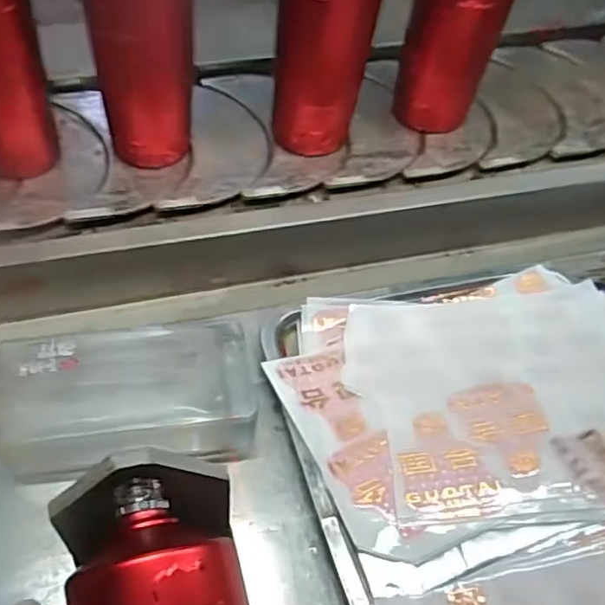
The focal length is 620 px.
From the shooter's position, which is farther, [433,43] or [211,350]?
[433,43]

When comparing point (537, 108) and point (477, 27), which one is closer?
point (477, 27)

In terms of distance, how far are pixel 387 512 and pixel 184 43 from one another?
1.294ft

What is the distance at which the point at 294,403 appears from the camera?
44.5cm

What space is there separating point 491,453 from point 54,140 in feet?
1.491

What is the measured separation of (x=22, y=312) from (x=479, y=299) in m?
0.383

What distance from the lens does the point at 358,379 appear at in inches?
18.98

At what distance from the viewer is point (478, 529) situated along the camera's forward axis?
0.414 m

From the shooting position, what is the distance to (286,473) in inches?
16.96

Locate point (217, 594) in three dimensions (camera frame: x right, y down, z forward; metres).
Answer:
(-0.036, 0.126, 0.248)

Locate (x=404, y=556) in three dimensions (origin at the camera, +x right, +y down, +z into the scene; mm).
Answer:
(67, 167, 392)

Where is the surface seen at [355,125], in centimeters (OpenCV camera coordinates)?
(4.8, -16.5, 65.2)

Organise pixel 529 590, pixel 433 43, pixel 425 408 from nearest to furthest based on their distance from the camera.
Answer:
pixel 529 590 → pixel 425 408 → pixel 433 43

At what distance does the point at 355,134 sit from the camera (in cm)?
64.5

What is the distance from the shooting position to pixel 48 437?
384 millimetres

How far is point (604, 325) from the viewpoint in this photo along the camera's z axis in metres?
0.525

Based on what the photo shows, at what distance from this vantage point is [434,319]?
52.8cm

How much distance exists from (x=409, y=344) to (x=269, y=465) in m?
0.155

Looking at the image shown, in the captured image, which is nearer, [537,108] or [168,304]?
[168,304]

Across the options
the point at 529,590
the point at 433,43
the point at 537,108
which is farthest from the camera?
the point at 537,108

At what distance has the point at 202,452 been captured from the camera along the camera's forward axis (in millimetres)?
417

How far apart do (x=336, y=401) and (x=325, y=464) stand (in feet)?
0.189

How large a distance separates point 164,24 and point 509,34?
0.433 metres
